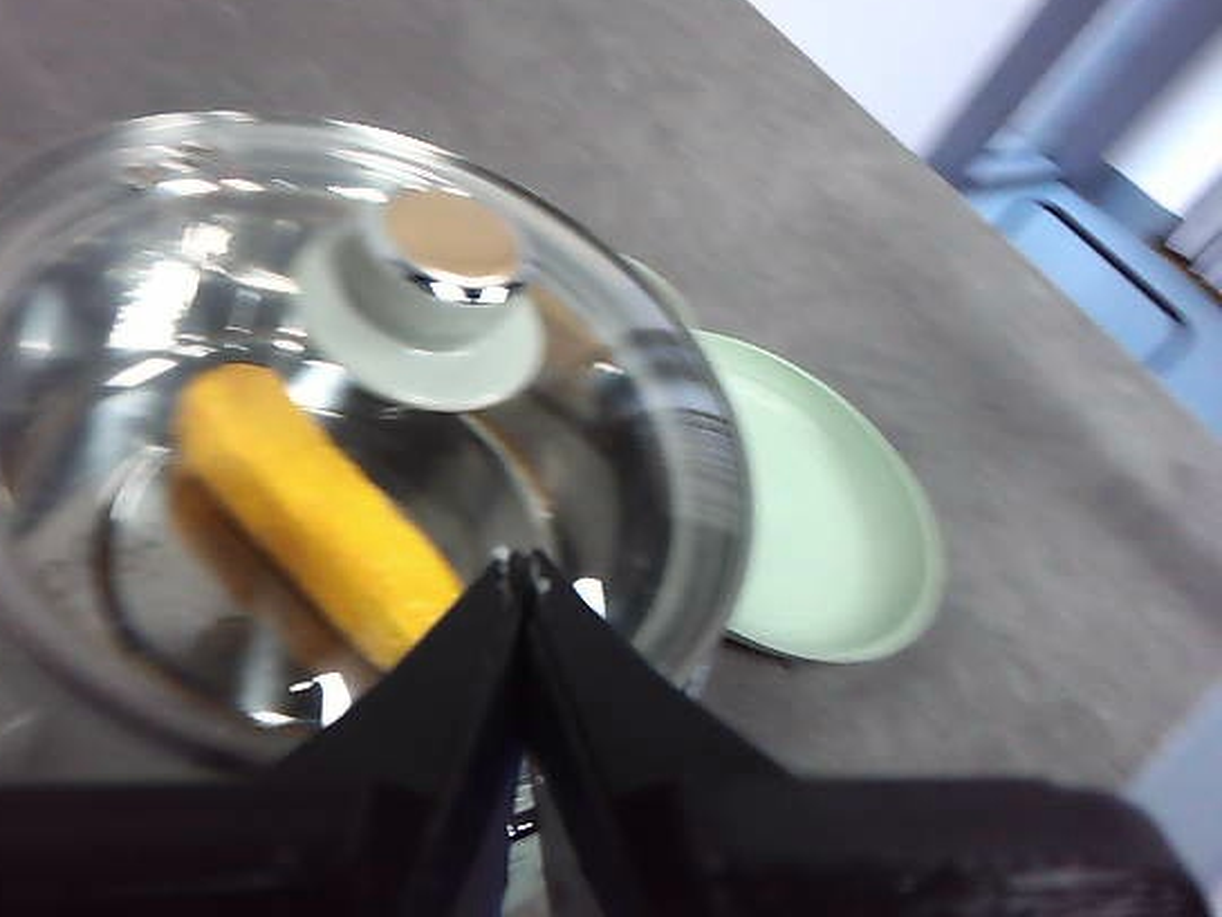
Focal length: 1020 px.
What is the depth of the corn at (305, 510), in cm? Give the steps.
Physical span ≈ 3.8 cm
Opposite edges: (261, 552), (354, 465)
Span in the image = √((354 − 261)² + (552 − 465)²) = 127 px
Depth = focal length × physical span / span in the image = 1020 × 3.8 / 127 = 30.5 cm
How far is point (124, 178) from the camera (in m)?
0.316
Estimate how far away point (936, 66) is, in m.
1.503
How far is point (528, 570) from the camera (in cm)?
12.3
